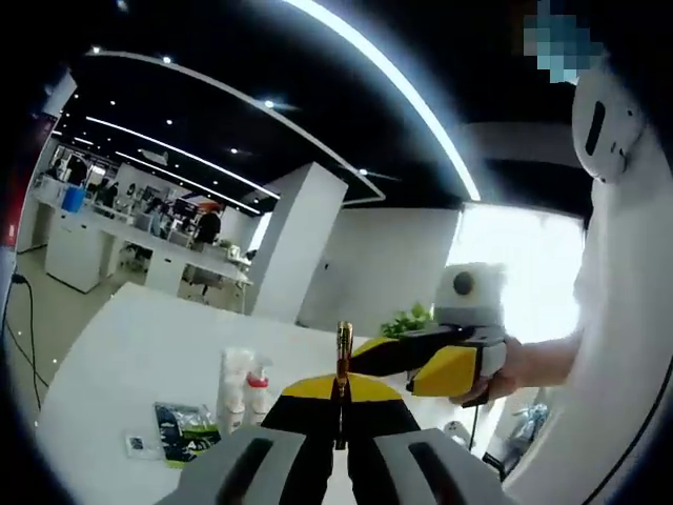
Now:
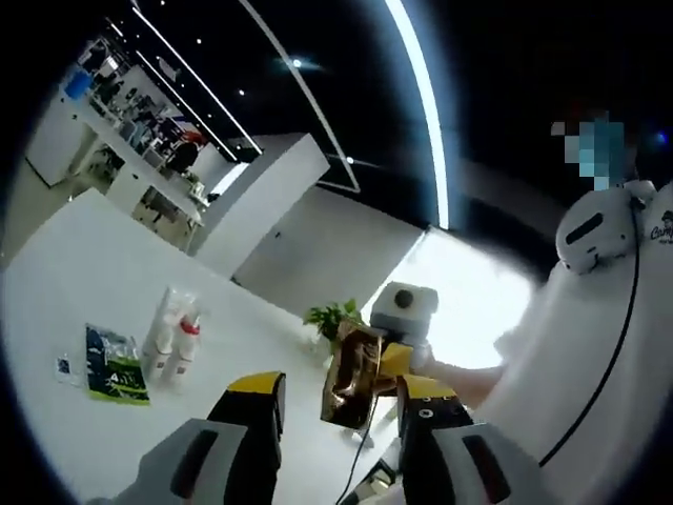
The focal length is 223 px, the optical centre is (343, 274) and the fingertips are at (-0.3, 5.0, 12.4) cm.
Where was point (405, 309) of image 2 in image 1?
[468, 295]
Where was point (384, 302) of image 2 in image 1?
[443, 294]
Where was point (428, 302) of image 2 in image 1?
[489, 278]
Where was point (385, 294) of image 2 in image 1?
[443, 285]
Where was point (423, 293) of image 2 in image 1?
[475, 269]
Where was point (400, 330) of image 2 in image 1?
[468, 322]
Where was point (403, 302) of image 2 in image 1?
[462, 287]
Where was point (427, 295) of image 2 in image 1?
[480, 270]
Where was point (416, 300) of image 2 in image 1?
[477, 280]
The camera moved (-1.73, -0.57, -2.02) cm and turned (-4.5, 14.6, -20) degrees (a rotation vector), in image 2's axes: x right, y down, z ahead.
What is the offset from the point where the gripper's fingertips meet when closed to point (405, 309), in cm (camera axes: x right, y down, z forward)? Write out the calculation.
Same point in image 1: (468, 295)
Lens distortion: too large to triangulate
Depth ≈ 26.6 cm
Right of the camera ≈ 7.6 cm
Down from the camera ≈ 4.4 cm
Offset = (right, down, depth) − fingertips = (7.6, 4.4, 26.6) − (-0.3, 5.0, 12.4) = (7.9, -0.6, 14.2) cm
If I closed now, would that point be between the fingertips? no
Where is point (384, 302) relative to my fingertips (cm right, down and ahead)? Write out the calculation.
Same point in image 1: (443, 294)
Lens distortion: too large to triangulate
Depth ≈ 27.5 cm
Right of the camera ≈ 5.1 cm
Down from the camera ≈ 3.6 cm
Offset = (right, down, depth) − fingertips = (5.1, 3.6, 27.5) − (-0.3, 5.0, 12.4) = (5.4, -1.4, 15.1) cm
If I closed now, would that point be between the fingertips? no
